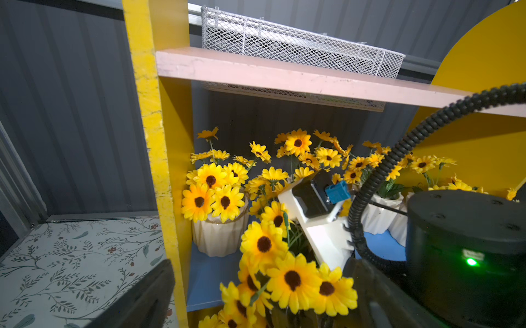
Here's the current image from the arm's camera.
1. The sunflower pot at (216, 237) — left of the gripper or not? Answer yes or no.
Yes.
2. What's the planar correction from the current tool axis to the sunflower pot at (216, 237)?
You'd move 67 millimeters to the left and 121 millimeters down.
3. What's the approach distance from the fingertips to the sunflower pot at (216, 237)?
I'd say 130 millimeters.
